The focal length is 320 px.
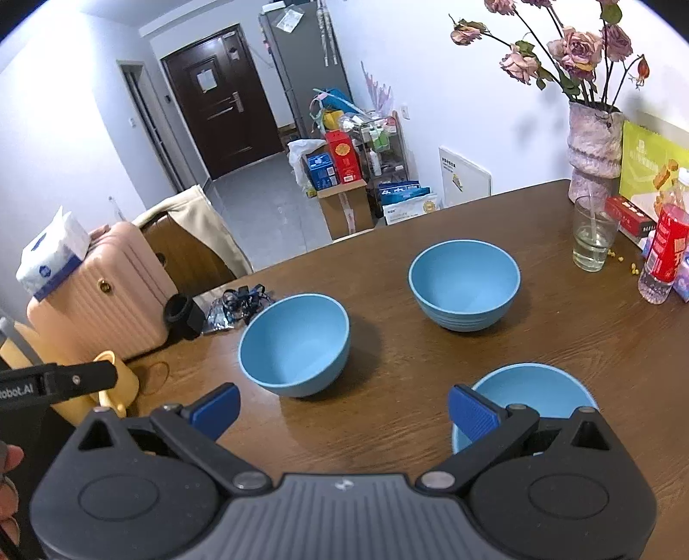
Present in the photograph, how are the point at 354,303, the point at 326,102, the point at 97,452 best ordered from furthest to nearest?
1. the point at 326,102
2. the point at 354,303
3. the point at 97,452

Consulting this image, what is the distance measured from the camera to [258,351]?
0.433 meters

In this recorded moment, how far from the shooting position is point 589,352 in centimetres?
33.8

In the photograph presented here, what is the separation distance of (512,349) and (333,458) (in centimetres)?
26.7

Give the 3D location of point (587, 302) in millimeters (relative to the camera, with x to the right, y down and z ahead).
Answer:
(372, -11, 392)

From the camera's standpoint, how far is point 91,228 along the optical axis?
2181 millimetres

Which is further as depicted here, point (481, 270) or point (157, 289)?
point (157, 289)

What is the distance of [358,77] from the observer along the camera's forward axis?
2102 millimetres

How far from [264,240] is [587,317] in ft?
7.697

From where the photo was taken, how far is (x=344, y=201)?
195.1 cm

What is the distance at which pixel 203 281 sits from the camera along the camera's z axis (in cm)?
77.9

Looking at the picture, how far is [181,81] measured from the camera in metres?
3.259

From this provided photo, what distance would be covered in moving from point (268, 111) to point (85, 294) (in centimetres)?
461.6

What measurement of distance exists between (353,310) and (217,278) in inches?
17.69

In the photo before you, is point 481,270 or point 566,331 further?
point 481,270

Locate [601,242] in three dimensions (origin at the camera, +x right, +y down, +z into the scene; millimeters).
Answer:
(400, -105, 375)

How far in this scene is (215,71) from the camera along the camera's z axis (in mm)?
3332

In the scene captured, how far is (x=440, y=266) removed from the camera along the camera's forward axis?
46.2 cm

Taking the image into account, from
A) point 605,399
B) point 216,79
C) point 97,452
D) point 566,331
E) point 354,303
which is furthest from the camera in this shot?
point 216,79

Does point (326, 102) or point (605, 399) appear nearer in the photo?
point (605, 399)

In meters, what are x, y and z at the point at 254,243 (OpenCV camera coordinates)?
(-0.732, -0.533, 2.455)

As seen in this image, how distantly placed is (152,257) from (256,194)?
3061 mm

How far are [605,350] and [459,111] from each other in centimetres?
115.4
